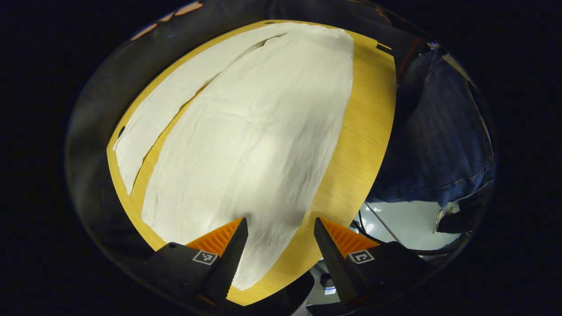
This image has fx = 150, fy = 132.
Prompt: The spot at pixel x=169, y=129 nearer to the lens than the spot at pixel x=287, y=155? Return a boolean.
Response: false

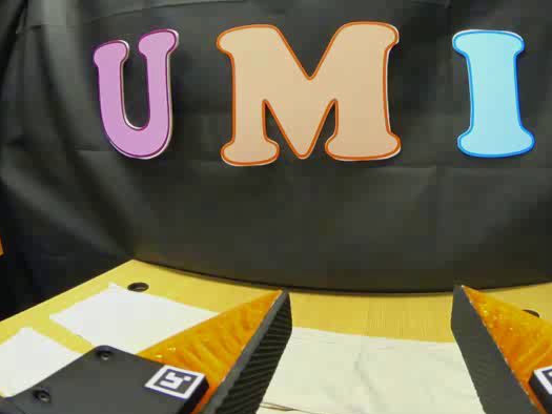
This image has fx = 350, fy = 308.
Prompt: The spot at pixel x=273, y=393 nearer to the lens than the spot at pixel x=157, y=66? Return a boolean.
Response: true

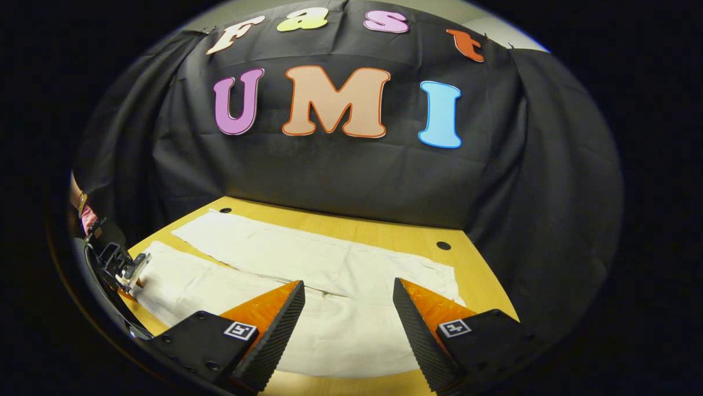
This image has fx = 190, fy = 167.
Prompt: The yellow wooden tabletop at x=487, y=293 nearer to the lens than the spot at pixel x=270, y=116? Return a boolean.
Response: true

